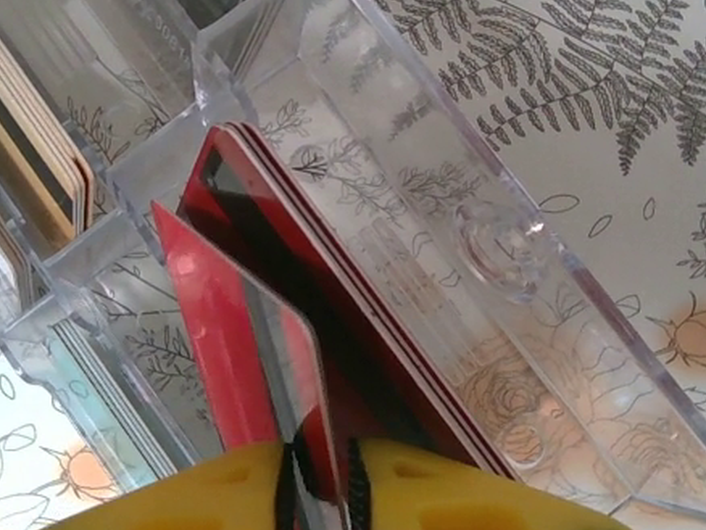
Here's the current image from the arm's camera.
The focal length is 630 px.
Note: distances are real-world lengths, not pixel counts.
The Euclidean distance from pixel (x=437, y=245) to pixel (x=490, y=200) measures 2.0 centimeters.
Looking through the camera, pixel (x=173, y=398) is about 17.4 centimeters away.
Pixel (x=289, y=374) sits 8.4 centimeters from the camera.
The real-world distance between pixel (x=508, y=157) and pixel (x=289, y=374) is approximately 12.3 centimeters.
The real-world distance between pixel (x=173, y=398) and pixel (x=390, y=247) is approximately 7.4 centimeters.
In camera coordinates, pixel (x=508, y=157) has a depth of 18.4 centimeters.
The depth of pixel (x=390, y=247) is 17.9 centimeters.
